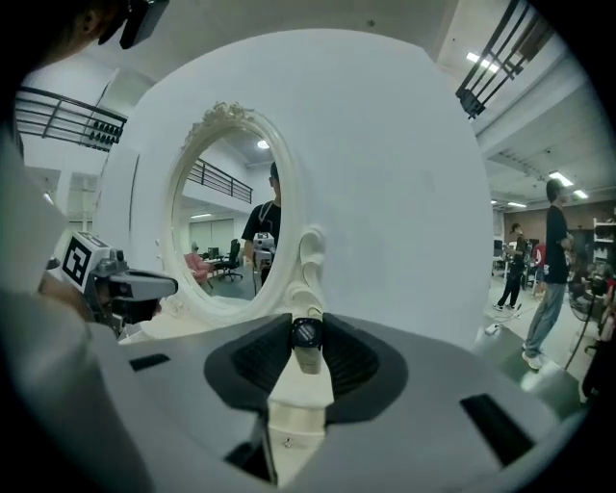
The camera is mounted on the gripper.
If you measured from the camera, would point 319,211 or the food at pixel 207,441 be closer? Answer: not visible
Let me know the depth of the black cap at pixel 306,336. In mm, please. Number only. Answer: 98
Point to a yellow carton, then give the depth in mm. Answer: not in view
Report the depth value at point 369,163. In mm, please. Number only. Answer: 291
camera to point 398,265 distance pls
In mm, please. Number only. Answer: 294
